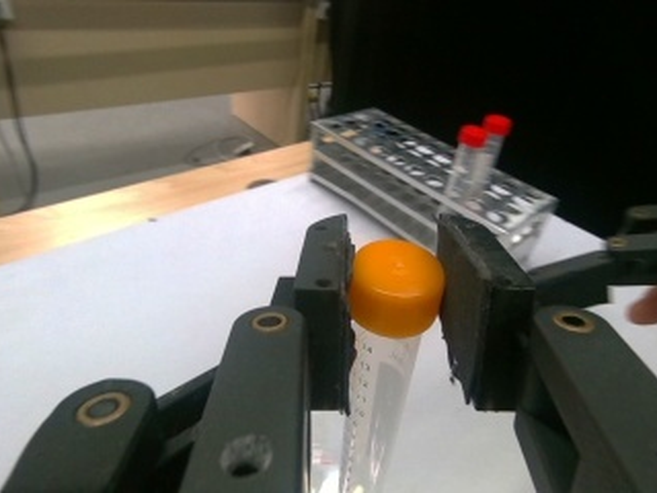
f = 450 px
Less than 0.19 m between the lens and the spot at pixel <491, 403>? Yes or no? Yes.
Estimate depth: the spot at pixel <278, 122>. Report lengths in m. 2.12 m.
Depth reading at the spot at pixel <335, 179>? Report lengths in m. 0.50 m.
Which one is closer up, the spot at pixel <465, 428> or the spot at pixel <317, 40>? The spot at pixel <465, 428>.
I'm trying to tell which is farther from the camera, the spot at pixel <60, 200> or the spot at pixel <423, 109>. The spot at pixel <60, 200>.
